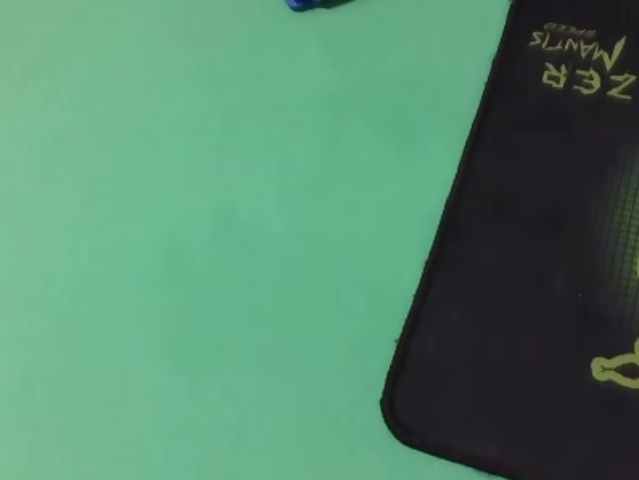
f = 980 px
Please give distance of the point at [177, 295] from the point at [332, 107]. Use m. Number only. -> 0.116
So how far away from us is the point at [419, 351] in this picture? Use m. Number only. -> 0.387
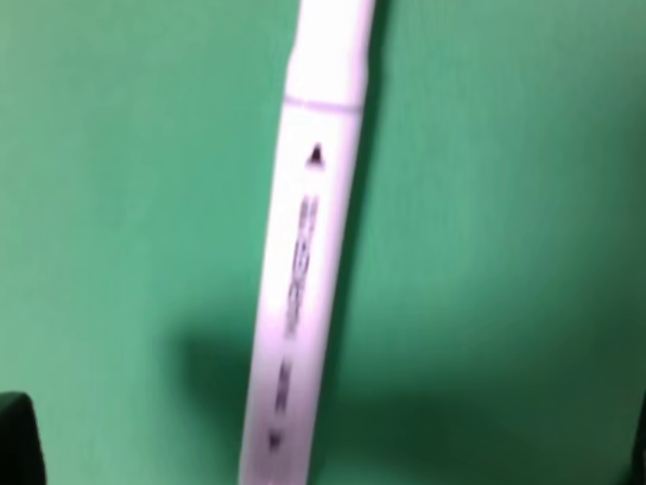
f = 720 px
Please give distance of the point at [454, 331] from the point at [209, 338]. Use m. Number only. -> 0.055
So how far away from us is the point at [384, 199] in this picture? Use m. Number only. -> 0.152
